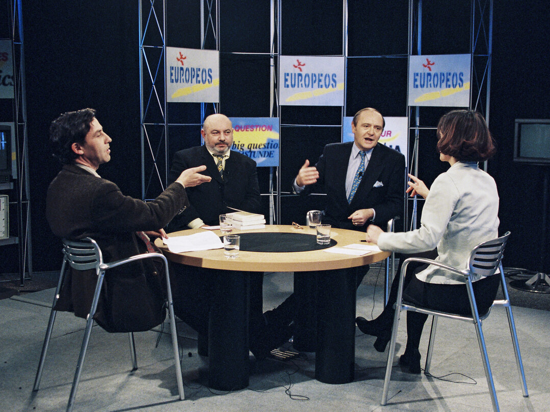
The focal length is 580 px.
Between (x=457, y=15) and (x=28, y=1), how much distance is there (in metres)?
4.30

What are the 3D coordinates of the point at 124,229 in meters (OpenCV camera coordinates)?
(-0.70, 0.11, 2.69)

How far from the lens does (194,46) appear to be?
6197mm

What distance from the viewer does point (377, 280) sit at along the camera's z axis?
5.60m

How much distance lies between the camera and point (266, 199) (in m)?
6.76

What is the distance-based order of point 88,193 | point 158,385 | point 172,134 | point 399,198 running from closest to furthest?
point 88,193, point 158,385, point 399,198, point 172,134

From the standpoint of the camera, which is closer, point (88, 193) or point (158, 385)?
point (88, 193)

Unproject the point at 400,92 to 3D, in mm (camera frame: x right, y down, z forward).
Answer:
(1354, -1233, 6259)

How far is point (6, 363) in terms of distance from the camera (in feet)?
11.4

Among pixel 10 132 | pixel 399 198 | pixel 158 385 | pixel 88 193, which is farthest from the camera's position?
pixel 10 132

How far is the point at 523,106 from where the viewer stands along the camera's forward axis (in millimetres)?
5906

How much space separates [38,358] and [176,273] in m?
1.01

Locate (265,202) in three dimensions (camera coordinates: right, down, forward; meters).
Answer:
(-0.11, -0.04, 6.73)

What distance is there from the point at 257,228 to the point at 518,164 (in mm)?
3438

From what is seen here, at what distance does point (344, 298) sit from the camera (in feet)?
10.0

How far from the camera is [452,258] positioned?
276 cm

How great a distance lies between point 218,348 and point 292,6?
14.4 ft

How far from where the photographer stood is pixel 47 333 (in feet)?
9.68

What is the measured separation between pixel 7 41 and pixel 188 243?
11.4ft

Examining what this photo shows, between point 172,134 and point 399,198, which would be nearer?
point 399,198

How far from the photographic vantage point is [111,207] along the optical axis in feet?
8.64

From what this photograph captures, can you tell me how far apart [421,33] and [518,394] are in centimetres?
410

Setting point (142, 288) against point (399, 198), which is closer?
point (142, 288)
